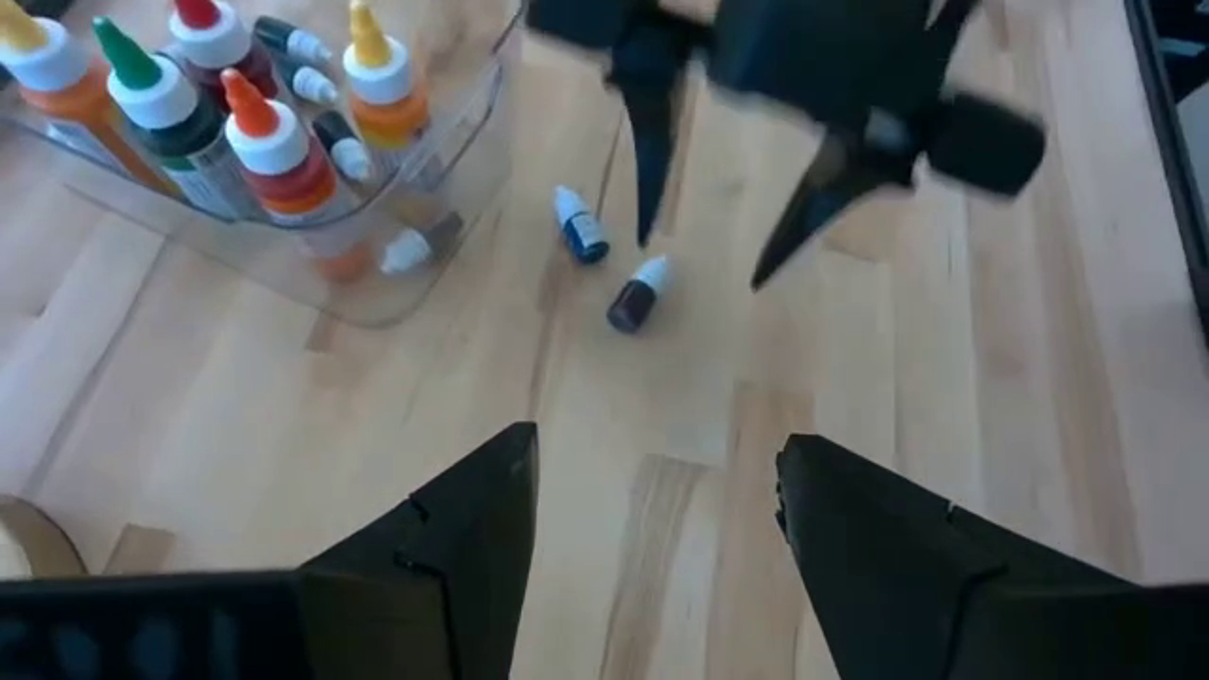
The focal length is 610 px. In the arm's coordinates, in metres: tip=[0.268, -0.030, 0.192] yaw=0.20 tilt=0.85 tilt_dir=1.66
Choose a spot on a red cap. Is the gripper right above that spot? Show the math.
Red cap: pixel (257, 121)
Where the gripper would land: (585, 586)
Gap right in the picture ≈ -0.145 m
Gap up in the picture ≈ 0.162 m
Picture right, in the arm's axes = (cos(yaw), sin(yaw)) = (cos(0.20), sin(0.20)) = (0.980, 0.199)
Picture up, in the arm's axes = (-sin(yaw), cos(yaw)) = (-0.199, 0.980)
Move = gap right * picture right + gap up * picture up = -0.145 * (0.980, 0.199) + 0.162 * (-0.199, 0.980) = (-0.174, 0.130) m
Goal = tip + move = (0.268, -0.030) + (-0.174, 0.130) = (0.094, 0.100) m
Length of the move = sqrt((-0.174)^2 + 0.130^2) = 0.217 m
Lined up (within 0.02 m)? 0.217 >= 0.02, so no
